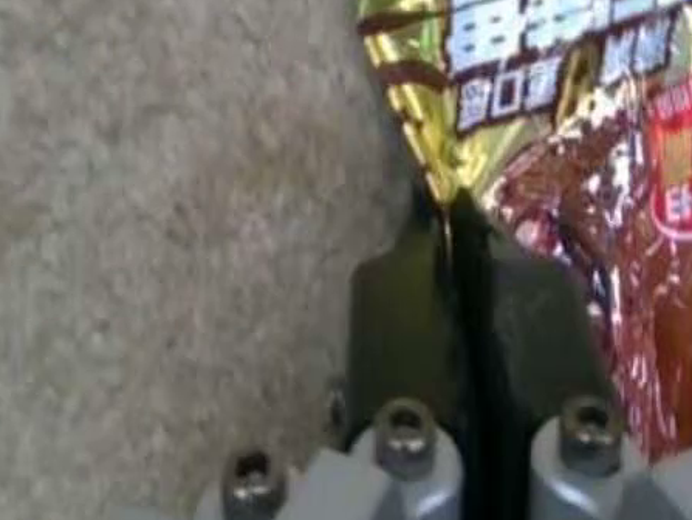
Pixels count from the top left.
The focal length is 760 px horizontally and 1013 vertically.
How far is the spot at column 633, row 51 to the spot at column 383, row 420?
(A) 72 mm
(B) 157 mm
(A)
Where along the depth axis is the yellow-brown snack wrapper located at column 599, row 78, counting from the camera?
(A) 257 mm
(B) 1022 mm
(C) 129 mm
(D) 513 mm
(C)
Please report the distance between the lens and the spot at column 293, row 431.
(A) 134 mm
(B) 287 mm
(A)
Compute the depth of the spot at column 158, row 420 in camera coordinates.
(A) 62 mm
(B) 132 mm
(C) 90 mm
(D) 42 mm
(B)
